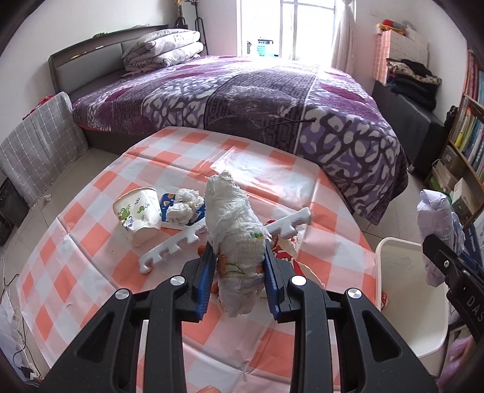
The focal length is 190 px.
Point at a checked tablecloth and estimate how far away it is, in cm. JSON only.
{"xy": [91, 248], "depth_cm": 24.5}
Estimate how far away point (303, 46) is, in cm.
162.5
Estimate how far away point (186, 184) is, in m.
0.329
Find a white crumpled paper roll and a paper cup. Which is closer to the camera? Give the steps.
White crumpled paper roll: at (234, 230), depth ≈ 9.7 cm
Paper cup: at (138, 213), depth ≈ 24.9 cm
Compare the depths: 9.7 < 24.9
Closer to the camera: white crumpled paper roll
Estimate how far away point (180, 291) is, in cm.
7.1
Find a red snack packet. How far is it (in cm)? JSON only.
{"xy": [283, 252], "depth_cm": 19.0}
